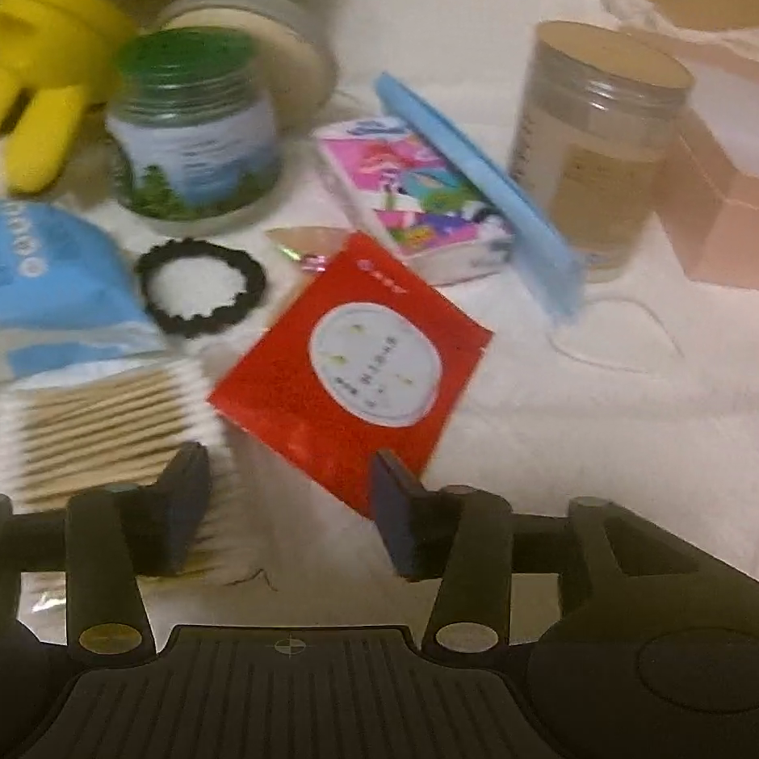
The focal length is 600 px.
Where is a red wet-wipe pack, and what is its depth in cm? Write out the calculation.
Position in the image: (355, 371)
Edges: (282, 314), (438, 438)
Size in pixels = √((438 − 282)² + (438 − 314)²) = 199 px
Physical size ≈ 6.6 cm
Depth = focal length × physical size ÷ size in pixels = 600 × 6.6 ÷ 199 = 19.9 cm
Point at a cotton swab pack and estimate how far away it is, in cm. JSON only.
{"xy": [117, 431], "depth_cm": 17.0}
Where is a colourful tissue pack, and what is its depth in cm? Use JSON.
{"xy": [416, 197], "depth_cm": 24.9}
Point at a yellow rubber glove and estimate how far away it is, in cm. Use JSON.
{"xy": [36, 68], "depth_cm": 24.1}
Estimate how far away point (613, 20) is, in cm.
39.0
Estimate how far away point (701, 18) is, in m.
0.39
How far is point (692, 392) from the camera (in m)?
0.20
